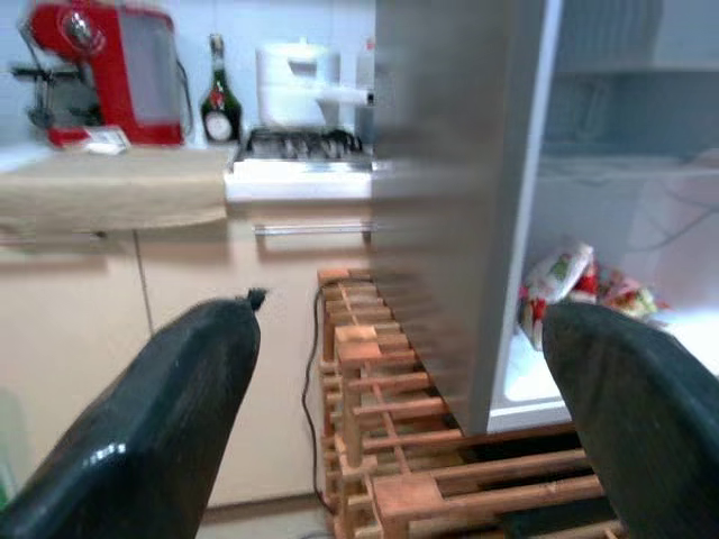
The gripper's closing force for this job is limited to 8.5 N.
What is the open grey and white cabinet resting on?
It is resting on a slatted wooden frame.

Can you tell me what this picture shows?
A blurry view of a kitchen shows a red machine, a dark bottle and a white pot by a hob, with an open cabinet on a slatted wooden frame and two dark gripper fingers in front.

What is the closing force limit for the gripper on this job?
The closing force limit is 8.5 N.

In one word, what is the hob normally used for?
Cooking

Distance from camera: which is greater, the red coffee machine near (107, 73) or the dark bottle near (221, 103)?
the dark bottle

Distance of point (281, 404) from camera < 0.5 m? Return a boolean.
false

